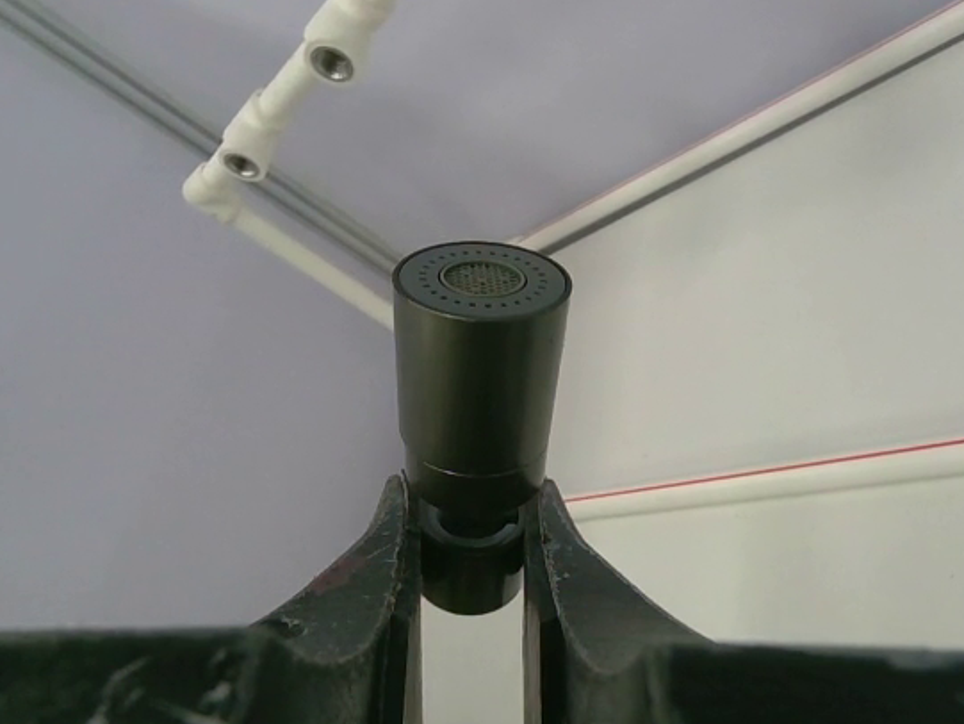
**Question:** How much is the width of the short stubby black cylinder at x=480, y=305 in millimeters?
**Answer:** 26 mm

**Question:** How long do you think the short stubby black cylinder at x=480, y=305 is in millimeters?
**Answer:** 52 mm

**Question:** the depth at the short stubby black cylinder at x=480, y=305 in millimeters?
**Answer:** 103 mm

